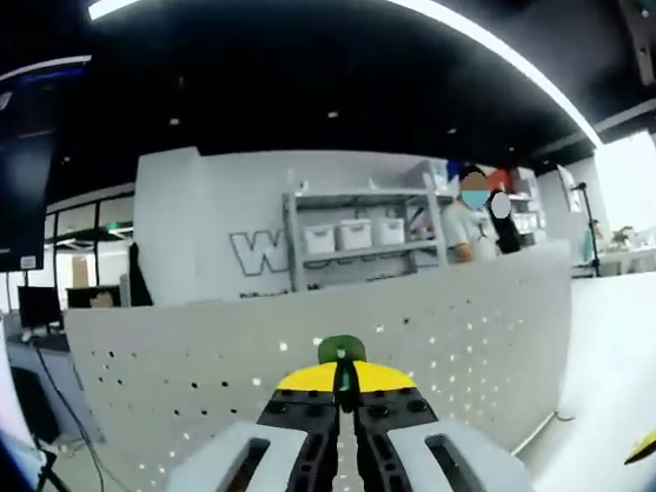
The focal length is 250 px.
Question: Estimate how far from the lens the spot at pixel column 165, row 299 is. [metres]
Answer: roughly 2.095 metres

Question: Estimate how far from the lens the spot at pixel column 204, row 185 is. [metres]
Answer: roughly 2.472 metres

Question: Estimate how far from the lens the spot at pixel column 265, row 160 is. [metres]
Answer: roughly 2.731 metres

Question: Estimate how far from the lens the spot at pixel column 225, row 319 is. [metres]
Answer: roughly 0.165 metres

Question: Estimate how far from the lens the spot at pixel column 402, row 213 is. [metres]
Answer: roughly 3.089 metres

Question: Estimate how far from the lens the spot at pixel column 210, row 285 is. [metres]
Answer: roughly 2.393 metres

